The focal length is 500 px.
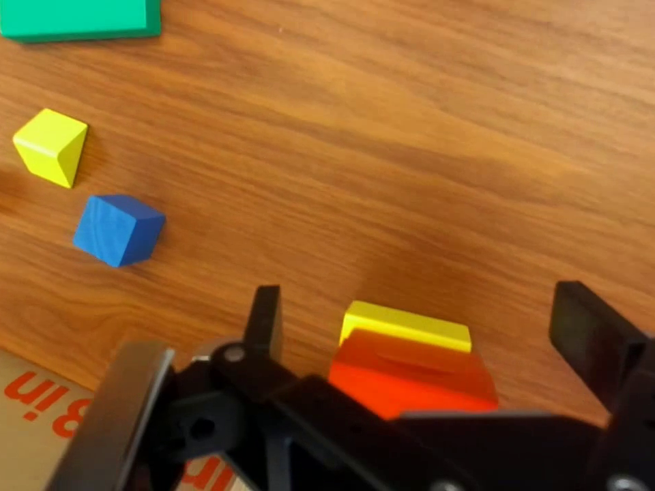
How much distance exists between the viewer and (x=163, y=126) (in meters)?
0.281

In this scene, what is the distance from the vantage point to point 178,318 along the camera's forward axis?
0.964ft

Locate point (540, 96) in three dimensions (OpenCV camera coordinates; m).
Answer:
(0.101, -0.071, 0.236)

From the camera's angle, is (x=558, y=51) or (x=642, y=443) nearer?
(x=642, y=443)

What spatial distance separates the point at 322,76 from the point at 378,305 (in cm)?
12.3

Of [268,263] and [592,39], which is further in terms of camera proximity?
[268,263]

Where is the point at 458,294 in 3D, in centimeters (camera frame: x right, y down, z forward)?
(6.7, 2.5, 25.6)

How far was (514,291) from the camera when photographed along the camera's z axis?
25.0 cm

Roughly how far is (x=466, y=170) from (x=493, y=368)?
0.337 feet

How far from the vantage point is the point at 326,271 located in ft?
0.887

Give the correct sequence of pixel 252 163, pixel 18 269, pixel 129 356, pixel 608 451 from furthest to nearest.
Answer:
pixel 18 269 > pixel 252 163 > pixel 129 356 > pixel 608 451

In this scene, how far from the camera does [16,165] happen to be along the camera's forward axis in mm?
305

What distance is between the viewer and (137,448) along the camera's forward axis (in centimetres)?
8.6

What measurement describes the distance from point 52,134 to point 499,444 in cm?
28.5

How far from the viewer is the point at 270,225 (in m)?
0.274

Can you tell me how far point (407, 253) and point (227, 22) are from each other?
15.5cm

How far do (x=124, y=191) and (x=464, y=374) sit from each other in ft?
0.698

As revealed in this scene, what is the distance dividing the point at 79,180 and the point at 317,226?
0.146m

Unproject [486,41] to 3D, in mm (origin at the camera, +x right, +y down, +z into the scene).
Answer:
(76, -98, 239)

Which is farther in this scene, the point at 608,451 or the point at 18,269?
the point at 18,269

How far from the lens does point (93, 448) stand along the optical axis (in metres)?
0.085

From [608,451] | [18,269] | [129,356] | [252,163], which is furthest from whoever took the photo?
[18,269]

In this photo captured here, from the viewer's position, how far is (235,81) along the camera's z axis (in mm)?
269
